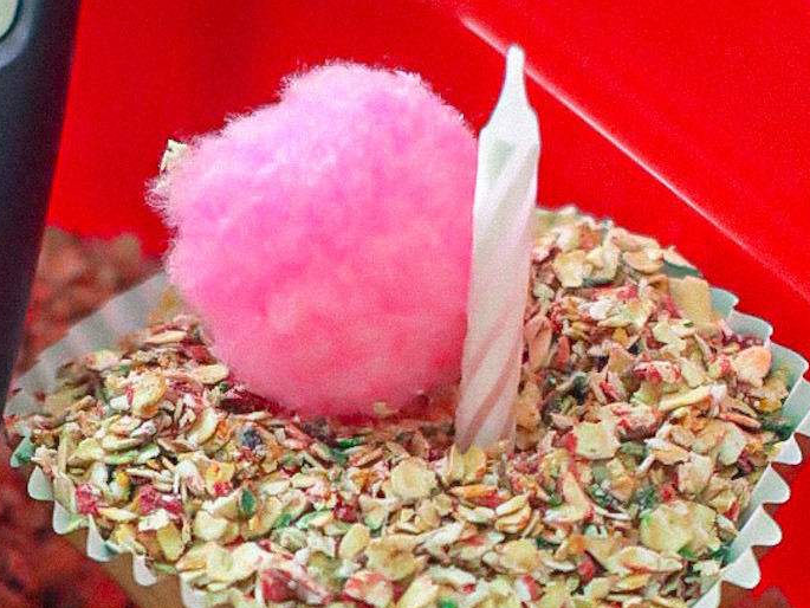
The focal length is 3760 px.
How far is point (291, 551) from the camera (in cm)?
34.1
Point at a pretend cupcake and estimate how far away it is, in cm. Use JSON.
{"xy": [368, 418], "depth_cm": 35.4}
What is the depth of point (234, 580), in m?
0.34
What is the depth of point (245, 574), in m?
0.34
